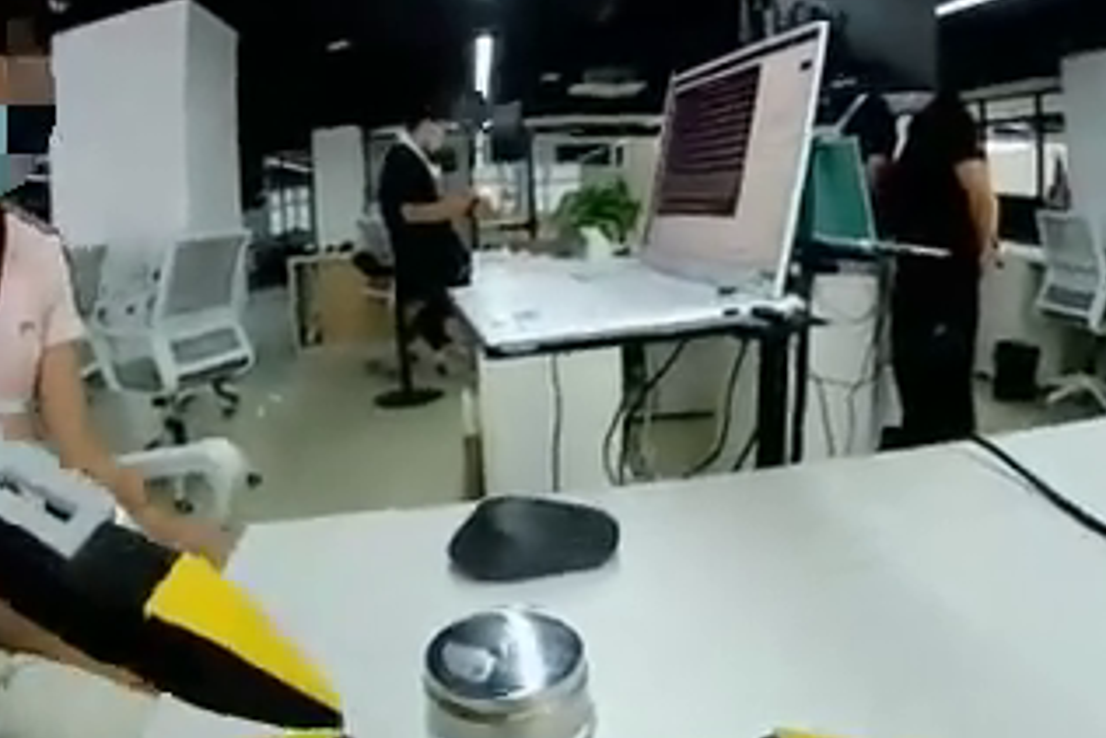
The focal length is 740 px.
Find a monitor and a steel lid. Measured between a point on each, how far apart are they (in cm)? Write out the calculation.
Monitor: at (740, 113), depth ≈ 66.4 cm
Steel lid: at (512, 659), depth ≈ 18.5 cm
Offset in the image plane ≈ 40.5 cm
Depth offset = 66.4 − 18.5 = 47.9 cm
Total distance = √(offset in the image plane² + depth offset²) = √(40.5² + 47.9²) = 62.7 cm
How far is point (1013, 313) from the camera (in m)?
3.35
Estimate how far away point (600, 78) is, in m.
5.28
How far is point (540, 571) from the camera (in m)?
0.41
